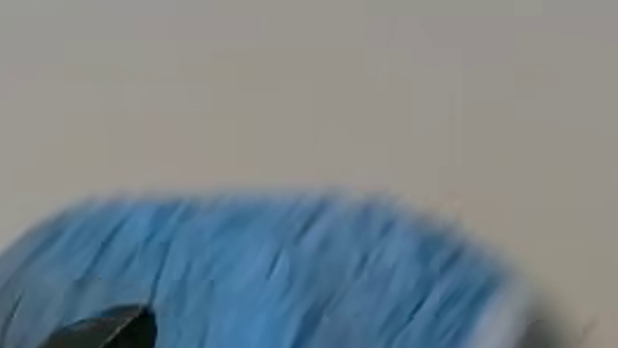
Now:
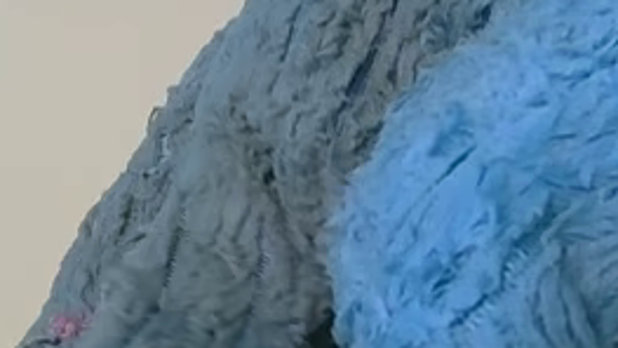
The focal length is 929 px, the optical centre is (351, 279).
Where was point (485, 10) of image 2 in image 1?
out of view
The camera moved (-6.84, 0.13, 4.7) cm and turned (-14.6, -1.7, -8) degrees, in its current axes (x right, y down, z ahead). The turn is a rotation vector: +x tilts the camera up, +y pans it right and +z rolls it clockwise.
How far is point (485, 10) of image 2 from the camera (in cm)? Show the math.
Same point in image 1: out of view, so can't triangulate
Estimated depth ≈ 11.0 cm
